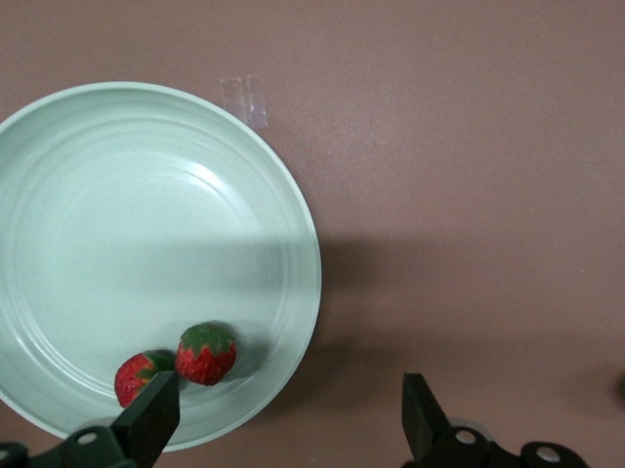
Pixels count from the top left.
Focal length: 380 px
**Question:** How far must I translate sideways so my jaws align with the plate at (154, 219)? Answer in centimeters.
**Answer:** 8.1 cm left.

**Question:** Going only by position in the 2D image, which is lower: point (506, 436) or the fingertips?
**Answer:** Point (506, 436).

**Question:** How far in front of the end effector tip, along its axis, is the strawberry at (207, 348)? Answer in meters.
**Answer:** 0.036 m.

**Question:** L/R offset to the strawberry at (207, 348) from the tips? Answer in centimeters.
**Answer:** 4.7 cm left.

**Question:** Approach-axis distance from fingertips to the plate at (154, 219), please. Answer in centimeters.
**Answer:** 5.7 cm.

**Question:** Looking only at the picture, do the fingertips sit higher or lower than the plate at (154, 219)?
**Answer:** Lower.

